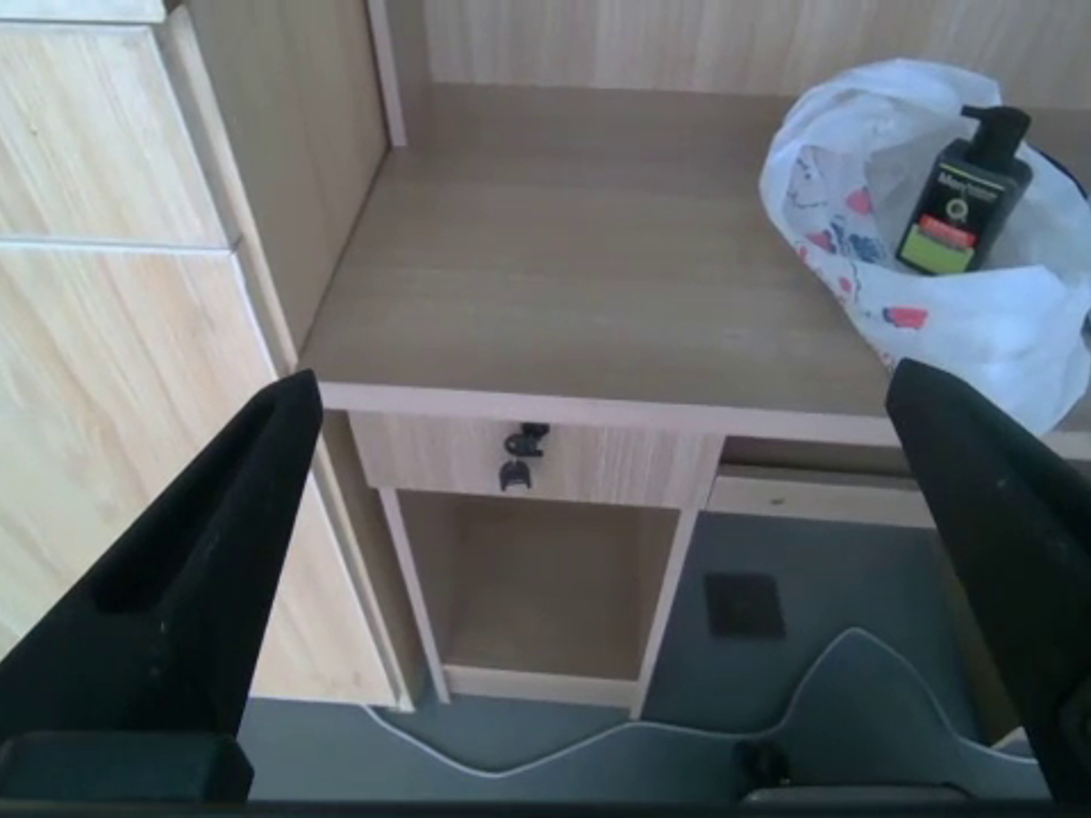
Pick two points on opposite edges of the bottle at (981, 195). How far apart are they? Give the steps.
Physical size: about 6.2 cm
Endpoints: (933, 171), (1010, 210)
Size in the image = sqrt((1010 - 933)^2 + (210 - 171)^2) = 86 px
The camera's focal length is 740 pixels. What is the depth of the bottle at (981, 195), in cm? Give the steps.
Depth = focal length * physical size / size in the image = 740 * 6.2 / 86 = 53.3 cm
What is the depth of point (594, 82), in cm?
78.4
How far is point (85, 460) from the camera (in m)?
0.607
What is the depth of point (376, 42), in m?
0.645
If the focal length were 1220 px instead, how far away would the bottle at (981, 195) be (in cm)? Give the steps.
Depth = focal length * physical size / size in the image = 1220 * 6.2 / 86 = 88.0 cm
